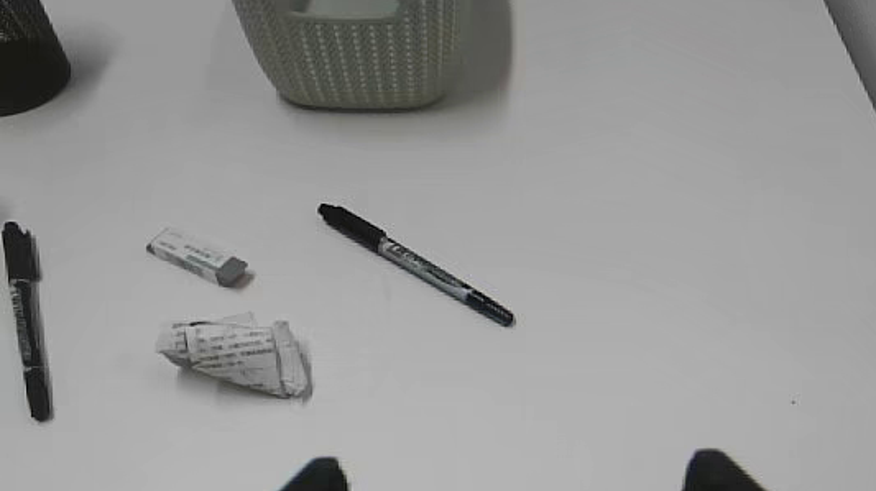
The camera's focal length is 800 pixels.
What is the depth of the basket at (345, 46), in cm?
49.4
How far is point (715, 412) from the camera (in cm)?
40.8
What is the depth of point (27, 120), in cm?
52.5
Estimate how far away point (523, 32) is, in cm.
60.6
